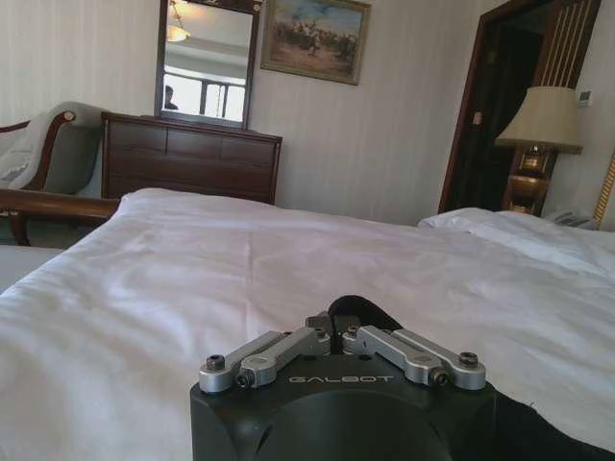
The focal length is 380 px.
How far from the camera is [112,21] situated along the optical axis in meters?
2.69

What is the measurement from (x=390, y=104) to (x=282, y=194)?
3.939ft

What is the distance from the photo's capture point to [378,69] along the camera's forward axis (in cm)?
312.4

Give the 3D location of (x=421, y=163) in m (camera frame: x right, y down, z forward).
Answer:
(1.004, -0.648, 3.395)

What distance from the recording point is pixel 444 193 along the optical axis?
3401 millimetres

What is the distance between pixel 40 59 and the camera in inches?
104.66

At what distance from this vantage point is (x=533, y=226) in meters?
1.33

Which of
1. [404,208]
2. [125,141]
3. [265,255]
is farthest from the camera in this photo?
[404,208]

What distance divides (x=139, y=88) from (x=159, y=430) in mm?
3080

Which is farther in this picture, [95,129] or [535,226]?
[95,129]

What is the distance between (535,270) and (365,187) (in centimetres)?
257.5

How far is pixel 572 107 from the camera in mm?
1999

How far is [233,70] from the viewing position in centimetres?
288.3

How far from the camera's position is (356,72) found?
3090 millimetres

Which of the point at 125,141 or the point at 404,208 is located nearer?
the point at 125,141

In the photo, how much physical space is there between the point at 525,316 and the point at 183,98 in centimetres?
288.8

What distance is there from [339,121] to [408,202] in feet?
3.17

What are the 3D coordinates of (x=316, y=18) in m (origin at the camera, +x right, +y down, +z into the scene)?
(0.057, -1.690, 2.928)

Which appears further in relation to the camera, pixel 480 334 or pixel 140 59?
pixel 140 59

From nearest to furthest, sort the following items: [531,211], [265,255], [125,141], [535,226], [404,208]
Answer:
[265,255], [535,226], [531,211], [125,141], [404,208]

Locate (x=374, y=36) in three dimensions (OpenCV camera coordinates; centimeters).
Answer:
(52.6, -162.2, 305.5)

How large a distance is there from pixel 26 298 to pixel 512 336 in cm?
58.2

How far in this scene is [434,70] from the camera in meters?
3.22
